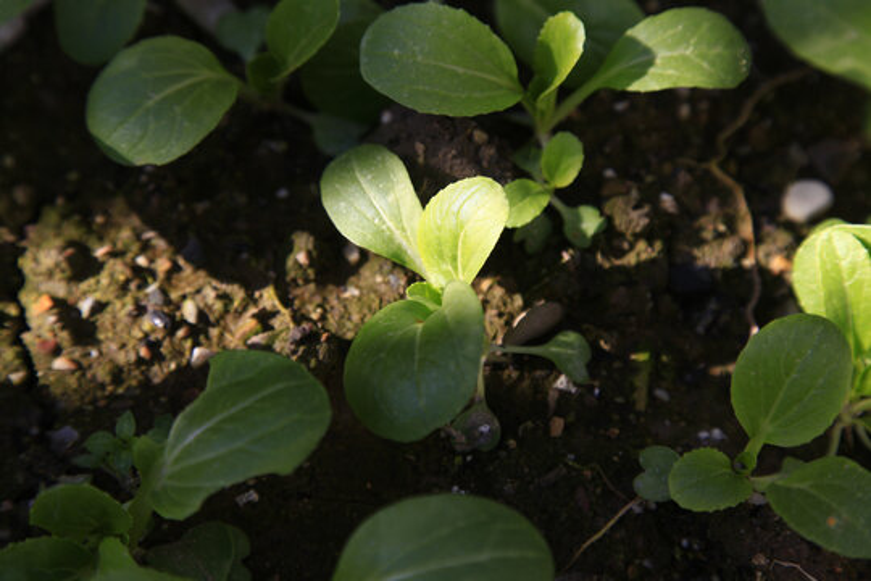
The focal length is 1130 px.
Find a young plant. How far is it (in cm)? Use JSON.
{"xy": [437, 310], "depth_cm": 23.5}
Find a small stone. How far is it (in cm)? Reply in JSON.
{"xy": [807, 200], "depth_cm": 30.2}
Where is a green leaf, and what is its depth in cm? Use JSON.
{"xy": [239, 430], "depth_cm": 22.3}
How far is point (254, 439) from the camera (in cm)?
22.0
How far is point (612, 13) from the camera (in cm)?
28.8
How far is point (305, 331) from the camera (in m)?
0.26
